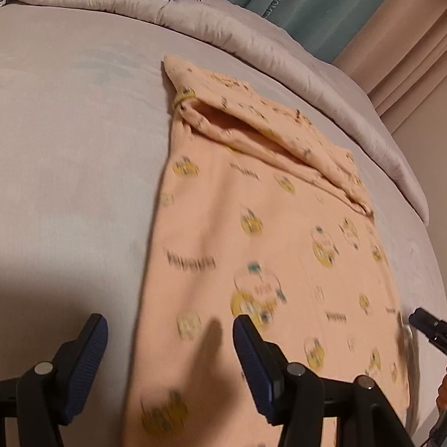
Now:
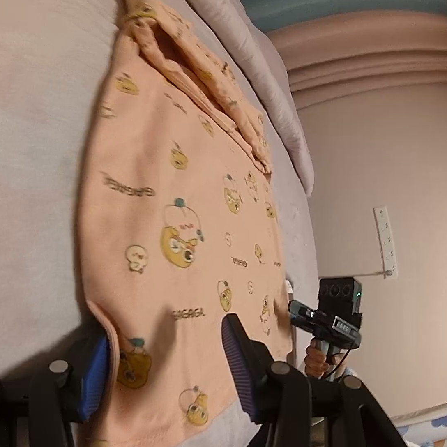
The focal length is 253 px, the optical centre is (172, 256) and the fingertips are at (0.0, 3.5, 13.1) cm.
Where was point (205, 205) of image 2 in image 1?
[287, 264]
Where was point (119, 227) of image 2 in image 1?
[182, 301]
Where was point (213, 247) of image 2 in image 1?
[298, 306]
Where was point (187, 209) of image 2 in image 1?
[264, 272]
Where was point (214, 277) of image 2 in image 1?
[300, 336]
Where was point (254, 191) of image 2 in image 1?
[354, 237]
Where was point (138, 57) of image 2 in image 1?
[195, 138]
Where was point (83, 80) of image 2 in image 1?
[144, 174]
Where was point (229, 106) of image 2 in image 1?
[305, 156]
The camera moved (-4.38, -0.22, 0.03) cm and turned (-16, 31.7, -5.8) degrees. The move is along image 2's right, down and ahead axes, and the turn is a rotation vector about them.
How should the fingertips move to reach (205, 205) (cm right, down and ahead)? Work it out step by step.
In image 1: (287, 264)
Lens distortion: too large to triangulate
Depth by eye: about 18.3 cm
Right of the camera = (x - centre x) * depth / focal length = (205 - 172) * 18.3 / 253 = 2.4 cm
Down from the camera = (y - centre y) * depth / focal length = (205 - 256) * 18.3 / 253 = -3.7 cm
From the fingertips = (right, down, depth) - fingertips = (2.4, -3.7, 18.3) - (0.0, 3.5, 13.1) = (2.4, -7.2, 5.2) cm
Between the fingers? no
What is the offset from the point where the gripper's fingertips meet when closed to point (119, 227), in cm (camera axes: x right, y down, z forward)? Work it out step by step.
In image 1: (182, 301)
Lens distortion: small
With the camera's turn undone = (182, 301) rotated by (16, -31.7, 5.8) degrees = (28, 222)
Disparity in x = 28 - 119 = -91 px
Pixels from centre = 28 - 172 = -144 px
Depth = (focal length * move right - pixels from centre * move ahead) / disparity = (253 * (-4.38) - (-144) * 0.03) / (-91) = (-1108.14 - (-4.32)) / (-91) = -1103.82 / (-91) = 12.1 cm
Right of the camera = (x - centre x) * depth / focal length = (119 - 172) * 12.1 / 253 = -2.5 cm
Down from the camera = (y - centre y) * depth / focal length = (227 - 256) * 12.1 / 253 = -1.4 cm
From the fingertips = (right, down, depth) - fingertips = (-2.5, -1.4, 12.1) - (0.0, 3.5, 13.1) = (-2.5, -4.9, -1.0) cm
Between the fingers? no
